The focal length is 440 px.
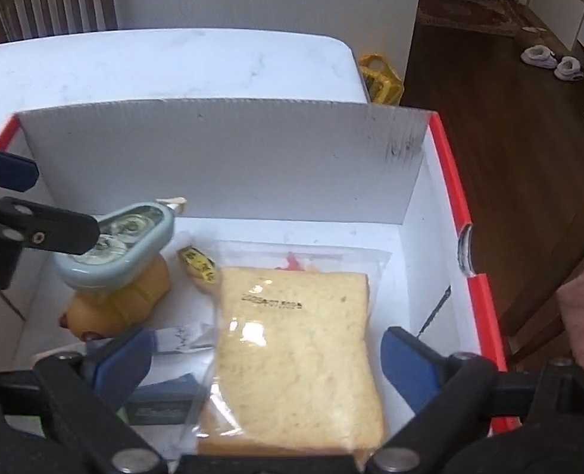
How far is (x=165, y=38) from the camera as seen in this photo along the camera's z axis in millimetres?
503

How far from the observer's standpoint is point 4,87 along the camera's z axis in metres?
0.453

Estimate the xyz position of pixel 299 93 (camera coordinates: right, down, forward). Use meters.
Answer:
(0.008, -0.146, 0.433)

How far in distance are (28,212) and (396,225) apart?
25.4 centimetres

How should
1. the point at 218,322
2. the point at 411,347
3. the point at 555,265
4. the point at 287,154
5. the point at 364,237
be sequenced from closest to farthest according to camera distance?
1. the point at 411,347
2. the point at 218,322
3. the point at 287,154
4. the point at 364,237
5. the point at 555,265

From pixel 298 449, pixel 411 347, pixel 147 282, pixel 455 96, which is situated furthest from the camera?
pixel 455 96

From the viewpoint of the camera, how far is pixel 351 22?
1180 millimetres

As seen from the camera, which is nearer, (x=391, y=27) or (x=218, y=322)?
(x=218, y=322)

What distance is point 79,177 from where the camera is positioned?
29.4 cm

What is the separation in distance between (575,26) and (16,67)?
2531 mm

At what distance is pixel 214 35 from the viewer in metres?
0.505

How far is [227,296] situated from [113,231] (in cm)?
8.6

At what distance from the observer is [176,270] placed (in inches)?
11.66

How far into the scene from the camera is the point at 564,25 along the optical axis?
6.382 feet

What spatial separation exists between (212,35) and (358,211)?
1.085 feet

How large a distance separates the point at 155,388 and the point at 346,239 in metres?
0.175

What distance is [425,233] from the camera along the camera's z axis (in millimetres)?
259

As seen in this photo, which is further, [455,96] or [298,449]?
[455,96]

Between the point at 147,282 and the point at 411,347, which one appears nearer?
the point at 411,347

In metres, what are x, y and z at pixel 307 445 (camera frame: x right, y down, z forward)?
(0.007, 0.086, 0.168)

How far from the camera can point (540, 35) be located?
2.042 m

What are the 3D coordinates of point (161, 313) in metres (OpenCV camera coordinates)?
(-0.085, 0.050, 0.277)
